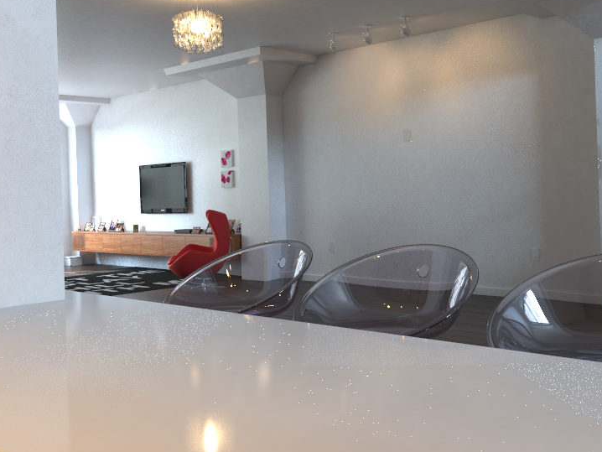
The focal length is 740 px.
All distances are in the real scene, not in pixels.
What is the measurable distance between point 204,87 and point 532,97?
18.3 ft

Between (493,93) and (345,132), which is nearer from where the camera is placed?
(493,93)

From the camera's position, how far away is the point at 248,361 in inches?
57.8

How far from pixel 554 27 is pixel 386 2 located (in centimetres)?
179

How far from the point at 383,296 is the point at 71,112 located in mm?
12221

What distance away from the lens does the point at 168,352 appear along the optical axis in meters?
1.58

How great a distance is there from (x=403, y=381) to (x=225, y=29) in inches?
287

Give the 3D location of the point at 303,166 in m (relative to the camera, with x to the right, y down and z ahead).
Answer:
(0.03, -0.81, 10.04)

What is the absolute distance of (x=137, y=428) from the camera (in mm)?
1076

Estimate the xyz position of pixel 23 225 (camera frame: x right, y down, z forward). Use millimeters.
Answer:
(-875, -4, 2394)

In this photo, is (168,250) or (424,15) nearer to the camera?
(424,15)

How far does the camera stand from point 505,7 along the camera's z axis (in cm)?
697

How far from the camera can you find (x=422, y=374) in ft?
4.28

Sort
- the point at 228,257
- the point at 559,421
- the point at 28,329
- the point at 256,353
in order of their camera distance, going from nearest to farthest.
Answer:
the point at 559,421
the point at 256,353
the point at 28,329
the point at 228,257

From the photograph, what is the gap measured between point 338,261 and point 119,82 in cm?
468

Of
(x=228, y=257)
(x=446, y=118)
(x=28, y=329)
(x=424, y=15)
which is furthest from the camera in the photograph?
(x=446, y=118)

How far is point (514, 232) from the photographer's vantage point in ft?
25.6

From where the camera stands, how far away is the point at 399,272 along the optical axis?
2.26 m

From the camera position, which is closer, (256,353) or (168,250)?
(256,353)

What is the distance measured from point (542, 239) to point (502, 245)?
1.54 ft

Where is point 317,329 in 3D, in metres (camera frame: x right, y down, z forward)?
(0.04, 0.24, 1.76)

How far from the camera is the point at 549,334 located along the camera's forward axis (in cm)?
178

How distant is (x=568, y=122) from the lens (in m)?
7.31
